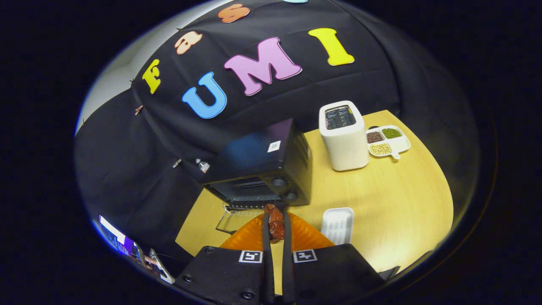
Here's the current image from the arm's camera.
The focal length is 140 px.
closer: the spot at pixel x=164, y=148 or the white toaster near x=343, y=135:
the white toaster near x=343, y=135
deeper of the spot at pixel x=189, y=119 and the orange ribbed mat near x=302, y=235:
the spot at pixel x=189, y=119
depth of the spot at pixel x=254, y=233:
93mm
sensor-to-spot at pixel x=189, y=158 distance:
1028mm
